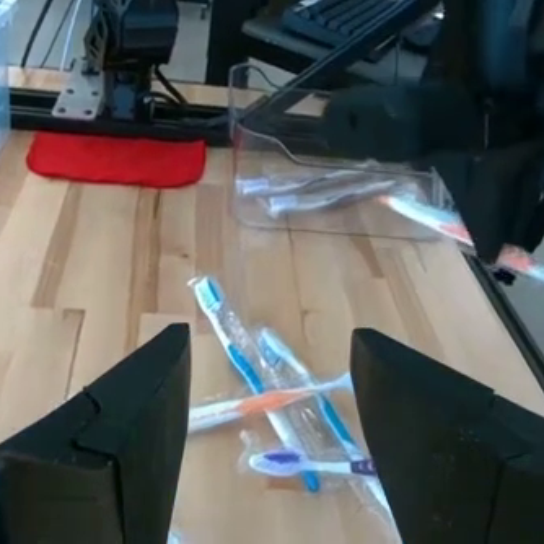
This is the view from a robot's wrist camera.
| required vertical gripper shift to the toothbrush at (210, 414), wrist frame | down 165 mm |
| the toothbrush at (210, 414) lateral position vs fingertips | left 20 mm |
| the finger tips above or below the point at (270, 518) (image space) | above |
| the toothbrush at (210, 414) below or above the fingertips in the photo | below |
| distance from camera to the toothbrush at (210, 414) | 353 mm |
